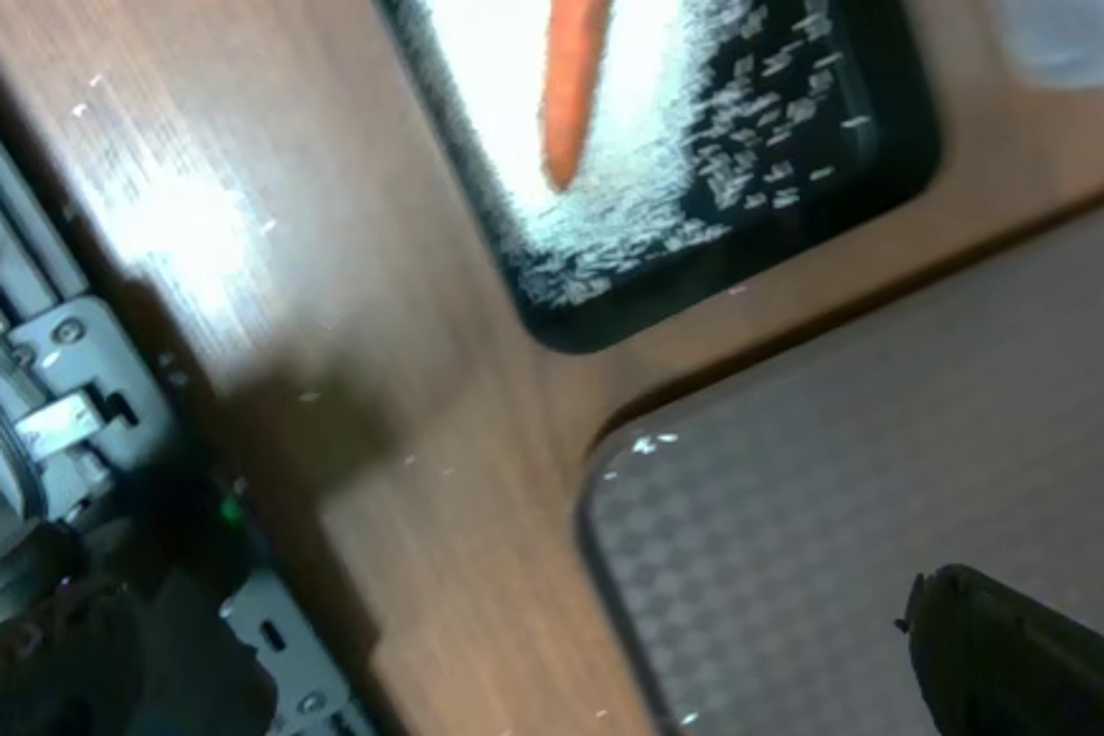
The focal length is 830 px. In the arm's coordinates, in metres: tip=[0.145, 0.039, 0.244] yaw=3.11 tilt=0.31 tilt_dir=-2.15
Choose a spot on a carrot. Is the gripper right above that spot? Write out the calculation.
Carrot: pixel (569, 107)
Where the gripper would land: (418, 284)
Offset right in the picture ≈ 0.059 m
Offset up in the picture ≈ 0.072 m
Picture right, in the arm's axes = (cos(yaw), sin(yaw)) = (cos(3.11), sin(3.11)) = (-1.000, 0.032)
Picture up, in the arm's axes = (-sin(yaw), cos(yaw)) = (-0.032, -1.000)
Move = offset right × picture right + offset up × picture up = 0.059 × (-1.000, 0.032) + 0.072 × (-0.032, -1.000) = (-0.061, -0.070) m
Goal = tip + move = (0.145, 0.039) + (-0.061, -0.070) = (0.084, -0.031) m
Distance to move = √((-0.061)² + (-0.070)²) = 0.093 m
Lined up (within 0.02 m)? 0.093 ≥ 0.02, so no
